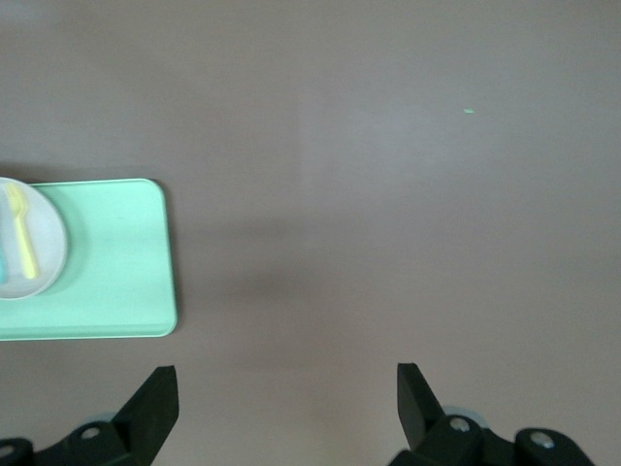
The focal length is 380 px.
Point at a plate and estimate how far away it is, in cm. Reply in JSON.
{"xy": [43, 256], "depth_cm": 62.4}
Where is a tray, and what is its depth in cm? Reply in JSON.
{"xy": [115, 263], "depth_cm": 62.3}
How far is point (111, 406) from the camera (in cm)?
68.0
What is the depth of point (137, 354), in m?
0.66
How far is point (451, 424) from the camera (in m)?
0.10
